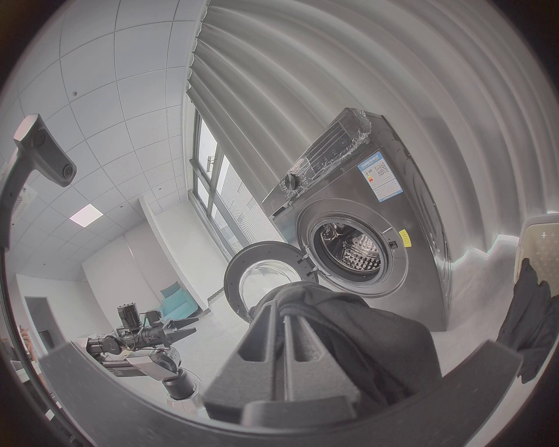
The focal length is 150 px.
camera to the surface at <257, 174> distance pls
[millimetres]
About 1282 millimetres.
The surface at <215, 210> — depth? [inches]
About 135.8 inches.
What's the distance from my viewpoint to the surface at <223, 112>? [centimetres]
About 120.2 centimetres.
